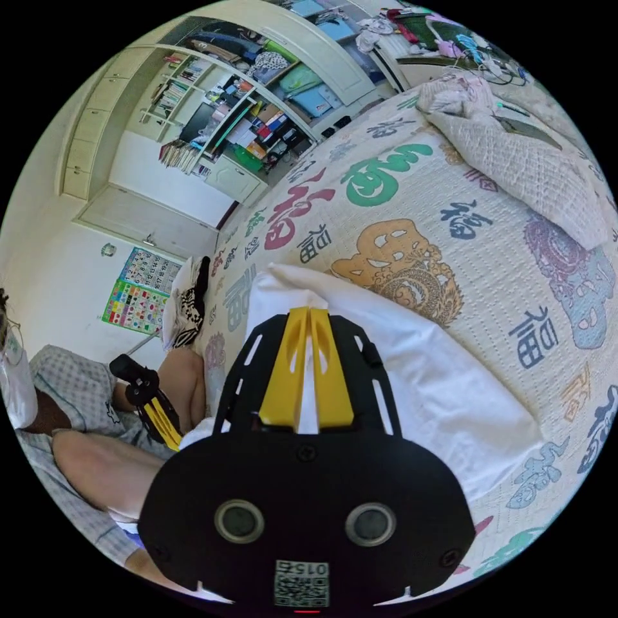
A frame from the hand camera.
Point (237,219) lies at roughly 2.1 m from the camera.
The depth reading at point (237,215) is 2.1 m.
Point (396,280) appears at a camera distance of 0.2 m.
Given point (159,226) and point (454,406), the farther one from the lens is point (159,226).
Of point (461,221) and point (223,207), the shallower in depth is point (461,221).
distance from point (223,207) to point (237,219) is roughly 0.5 m
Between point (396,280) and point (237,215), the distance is 2.6 m.
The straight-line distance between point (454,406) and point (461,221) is 0.2 m.
